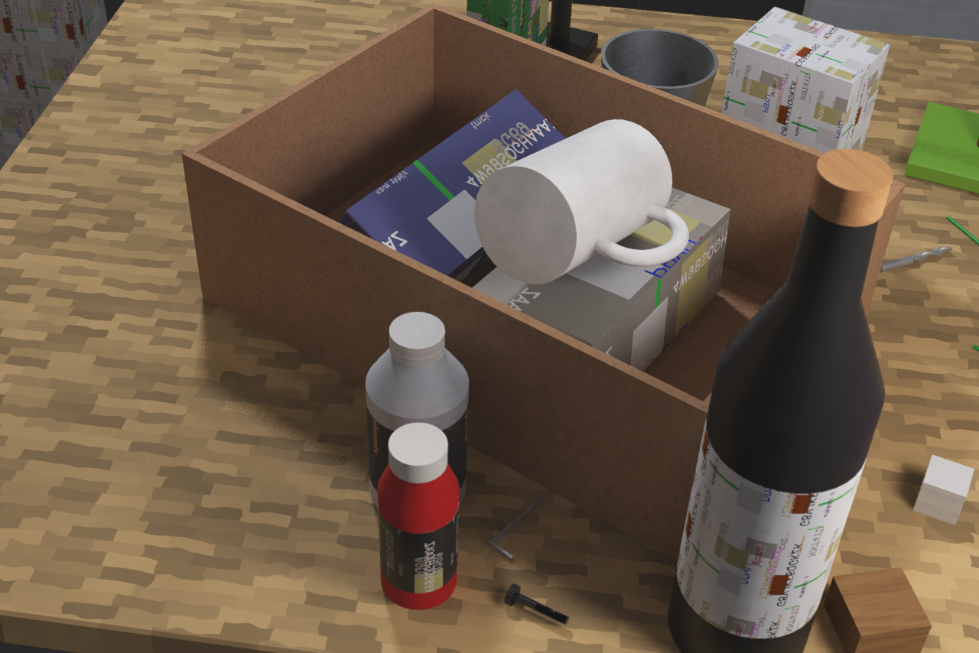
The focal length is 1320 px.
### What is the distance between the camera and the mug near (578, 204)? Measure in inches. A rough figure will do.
30 in

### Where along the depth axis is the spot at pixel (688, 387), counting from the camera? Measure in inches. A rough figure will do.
34 in

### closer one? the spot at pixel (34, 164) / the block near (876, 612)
The block near (876, 612)

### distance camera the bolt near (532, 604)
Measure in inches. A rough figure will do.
28 in

